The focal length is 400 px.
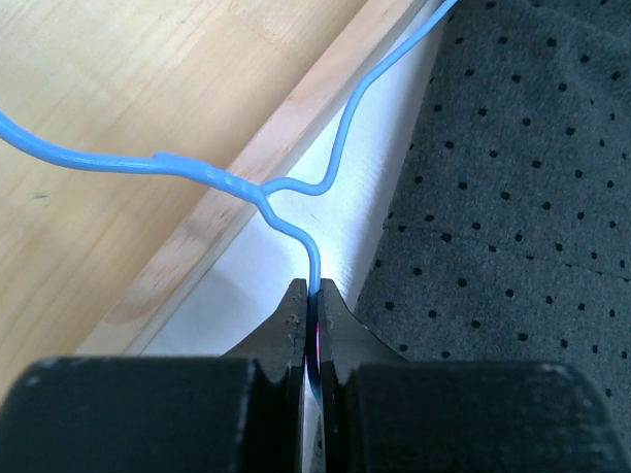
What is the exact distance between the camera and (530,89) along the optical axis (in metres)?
0.216

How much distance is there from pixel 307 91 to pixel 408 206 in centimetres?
7.9

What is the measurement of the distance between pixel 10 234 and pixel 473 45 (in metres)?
0.271

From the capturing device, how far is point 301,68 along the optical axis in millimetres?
231

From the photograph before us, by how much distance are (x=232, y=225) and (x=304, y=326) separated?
0.327 feet

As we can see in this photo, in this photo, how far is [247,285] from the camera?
0.749ft

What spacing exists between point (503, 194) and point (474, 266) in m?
0.042

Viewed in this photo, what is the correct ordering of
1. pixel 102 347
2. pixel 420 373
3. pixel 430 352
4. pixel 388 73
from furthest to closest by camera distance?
pixel 388 73
pixel 430 352
pixel 102 347
pixel 420 373

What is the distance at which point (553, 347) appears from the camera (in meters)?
0.220

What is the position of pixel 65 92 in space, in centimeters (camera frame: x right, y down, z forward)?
(-13.7, -7.9, 21.7)

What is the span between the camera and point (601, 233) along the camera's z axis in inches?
8.85

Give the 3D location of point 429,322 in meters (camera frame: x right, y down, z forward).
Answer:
(0.060, 0.045, 0.212)

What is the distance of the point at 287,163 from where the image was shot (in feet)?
0.650

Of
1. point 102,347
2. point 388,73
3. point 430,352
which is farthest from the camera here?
point 388,73

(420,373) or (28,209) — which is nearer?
(420,373)

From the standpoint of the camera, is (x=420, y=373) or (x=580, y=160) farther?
(x=580, y=160)

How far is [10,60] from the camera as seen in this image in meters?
0.214

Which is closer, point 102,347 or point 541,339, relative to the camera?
point 102,347

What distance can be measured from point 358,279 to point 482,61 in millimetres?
139

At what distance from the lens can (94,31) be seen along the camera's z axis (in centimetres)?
22.0

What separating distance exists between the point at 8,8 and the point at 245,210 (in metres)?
0.174

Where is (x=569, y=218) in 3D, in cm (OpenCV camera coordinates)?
(14.1, -1.0, 21.9)

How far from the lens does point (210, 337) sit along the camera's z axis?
0.225m
